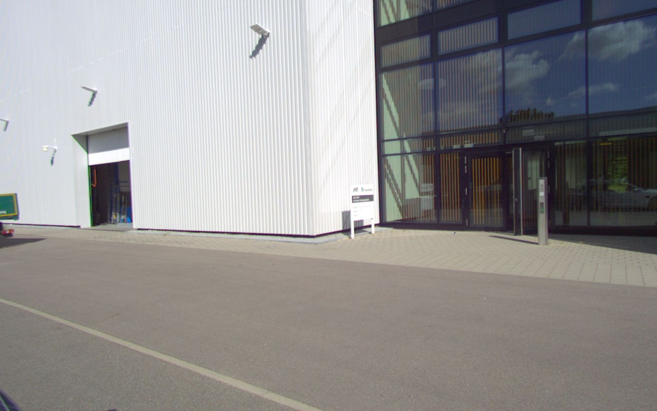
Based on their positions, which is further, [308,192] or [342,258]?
[308,192]

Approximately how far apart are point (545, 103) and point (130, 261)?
11.6 metres

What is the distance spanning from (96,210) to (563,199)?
2407 cm

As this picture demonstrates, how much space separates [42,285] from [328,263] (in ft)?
17.5

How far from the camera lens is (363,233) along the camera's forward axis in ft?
42.7

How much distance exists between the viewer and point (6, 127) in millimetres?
24440

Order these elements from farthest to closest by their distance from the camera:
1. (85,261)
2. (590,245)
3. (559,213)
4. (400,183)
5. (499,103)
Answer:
(400,183) → (499,103) → (559,213) → (85,261) → (590,245)

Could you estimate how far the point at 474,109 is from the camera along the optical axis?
12526 millimetres

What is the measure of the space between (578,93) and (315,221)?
7872 millimetres

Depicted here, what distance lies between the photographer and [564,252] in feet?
27.1

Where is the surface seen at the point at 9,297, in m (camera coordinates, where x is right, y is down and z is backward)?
(-5.25, 1.47, -6.87)

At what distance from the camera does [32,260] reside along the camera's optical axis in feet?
35.6

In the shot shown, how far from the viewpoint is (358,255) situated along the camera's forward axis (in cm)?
906

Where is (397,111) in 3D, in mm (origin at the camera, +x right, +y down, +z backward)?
(2702, -3562, -16018)

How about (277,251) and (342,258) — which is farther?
(277,251)

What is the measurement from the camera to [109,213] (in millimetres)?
23659

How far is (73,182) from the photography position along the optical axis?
19.8 meters

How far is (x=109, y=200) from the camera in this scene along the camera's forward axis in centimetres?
2361

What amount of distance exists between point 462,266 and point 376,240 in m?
4.25

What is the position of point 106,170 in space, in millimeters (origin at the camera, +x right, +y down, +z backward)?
(-12760, -1982, -23807)

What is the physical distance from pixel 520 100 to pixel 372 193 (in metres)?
4.96

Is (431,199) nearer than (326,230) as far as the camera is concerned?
No

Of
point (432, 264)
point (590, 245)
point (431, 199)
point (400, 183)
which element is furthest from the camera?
point (400, 183)
